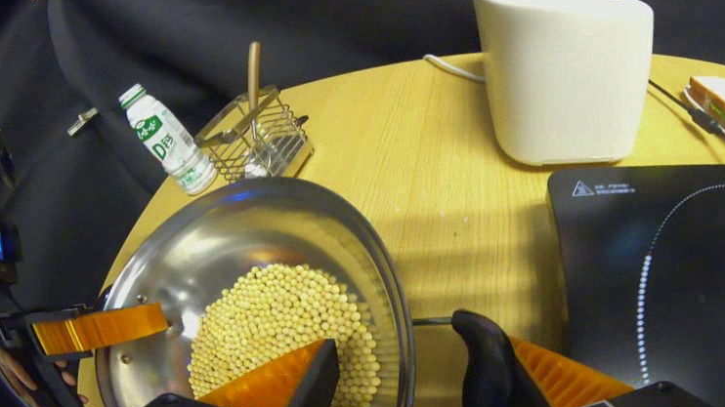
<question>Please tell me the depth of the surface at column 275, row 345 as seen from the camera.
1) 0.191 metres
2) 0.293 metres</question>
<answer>1</answer>
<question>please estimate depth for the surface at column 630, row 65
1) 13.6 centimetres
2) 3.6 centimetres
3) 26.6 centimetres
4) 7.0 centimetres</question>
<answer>1</answer>
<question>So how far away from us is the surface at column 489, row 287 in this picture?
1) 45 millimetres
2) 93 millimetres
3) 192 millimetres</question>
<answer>3</answer>
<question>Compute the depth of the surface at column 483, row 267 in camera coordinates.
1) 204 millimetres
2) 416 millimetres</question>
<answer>1</answer>
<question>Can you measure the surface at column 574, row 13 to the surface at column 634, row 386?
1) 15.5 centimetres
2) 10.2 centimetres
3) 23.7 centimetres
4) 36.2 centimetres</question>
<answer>3</answer>
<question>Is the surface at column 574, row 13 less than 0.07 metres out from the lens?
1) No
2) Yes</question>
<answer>1</answer>
